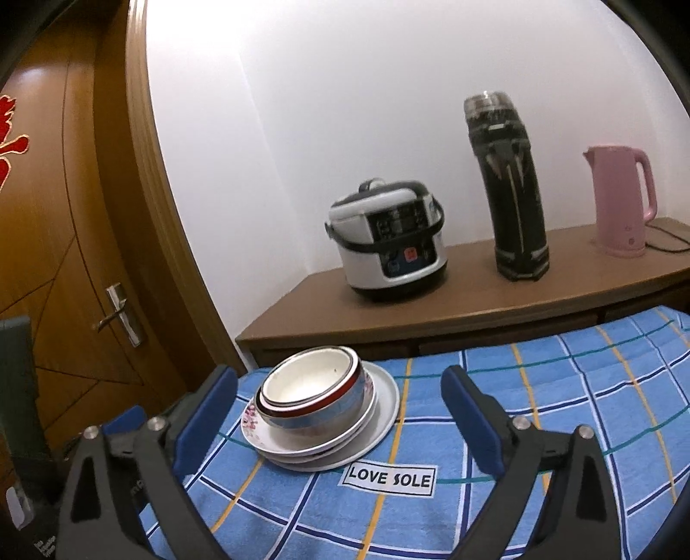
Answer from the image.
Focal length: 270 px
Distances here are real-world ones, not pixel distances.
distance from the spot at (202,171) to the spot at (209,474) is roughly 587 millimeters
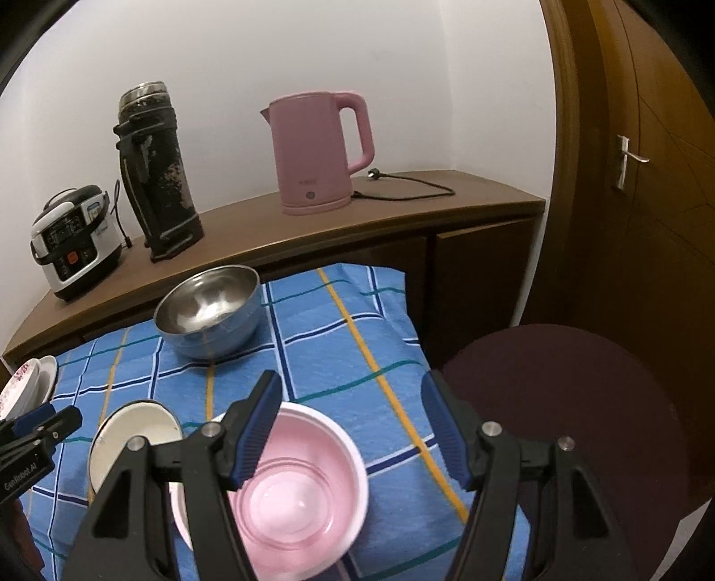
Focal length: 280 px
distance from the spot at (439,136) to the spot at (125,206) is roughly 1004 millimeters
